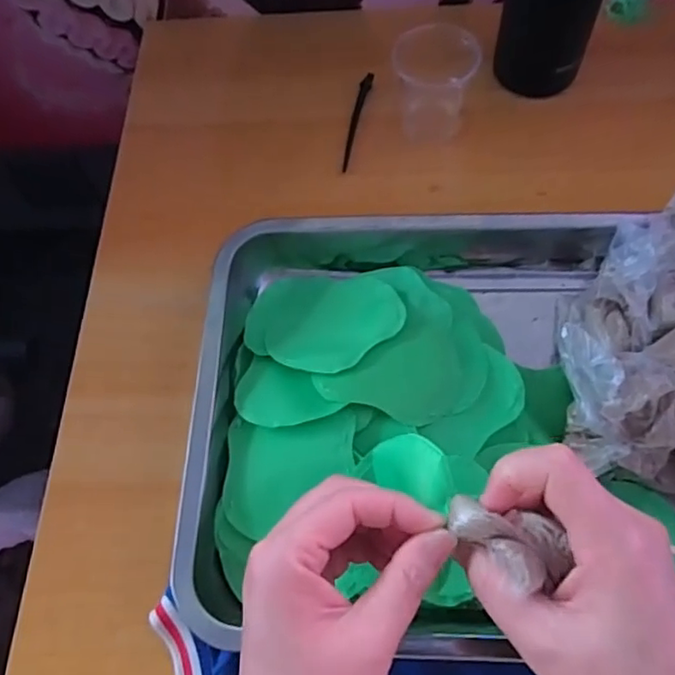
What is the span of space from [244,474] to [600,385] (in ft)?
0.668

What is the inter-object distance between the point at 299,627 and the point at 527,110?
1.587ft

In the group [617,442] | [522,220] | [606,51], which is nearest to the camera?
[617,442]

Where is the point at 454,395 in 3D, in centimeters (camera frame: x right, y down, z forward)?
(7.0, 3.4, 35.6)

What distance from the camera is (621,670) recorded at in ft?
0.683

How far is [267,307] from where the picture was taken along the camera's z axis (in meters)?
0.419

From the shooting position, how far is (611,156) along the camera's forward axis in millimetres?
509

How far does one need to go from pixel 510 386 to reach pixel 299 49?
45.7 centimetres

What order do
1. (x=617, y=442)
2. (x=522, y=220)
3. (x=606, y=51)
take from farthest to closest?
(x=606, y=51)
(x=522, y=220)
(x=617, y=442)

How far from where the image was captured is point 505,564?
230 millimetres

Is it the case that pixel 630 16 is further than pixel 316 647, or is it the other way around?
pixel 630 16

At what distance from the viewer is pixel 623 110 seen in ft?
1.732

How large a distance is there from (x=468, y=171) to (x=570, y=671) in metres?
0.391

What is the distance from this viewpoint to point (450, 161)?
50.9 cm

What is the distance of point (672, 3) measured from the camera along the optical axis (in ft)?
1.892

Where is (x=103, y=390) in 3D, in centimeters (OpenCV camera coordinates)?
(-16.1, 3.6, 41.1)

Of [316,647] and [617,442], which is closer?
[316,647]

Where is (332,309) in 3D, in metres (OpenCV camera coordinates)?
(-0.003, -0.019, 0.401)

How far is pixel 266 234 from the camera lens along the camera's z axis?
0.414 m

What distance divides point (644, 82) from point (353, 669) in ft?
1.787

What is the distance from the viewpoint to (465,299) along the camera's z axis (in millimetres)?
418

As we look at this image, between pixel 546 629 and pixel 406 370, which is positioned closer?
pixel 546 629

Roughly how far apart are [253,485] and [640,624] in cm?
20.4
